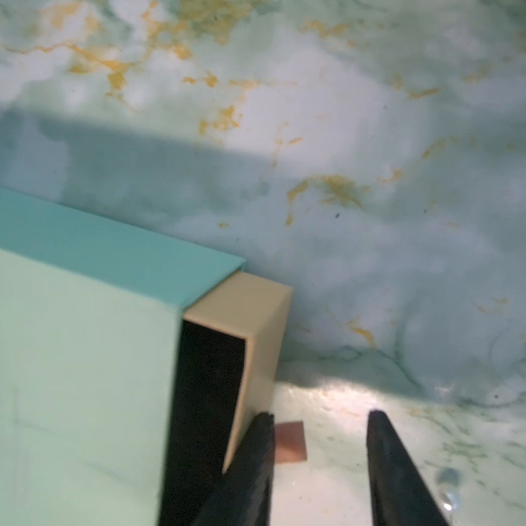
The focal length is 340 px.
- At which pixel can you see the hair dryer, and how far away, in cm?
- I can't find the hair dryer in this picture.
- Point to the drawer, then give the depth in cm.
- (261, 330), 8.1 cm
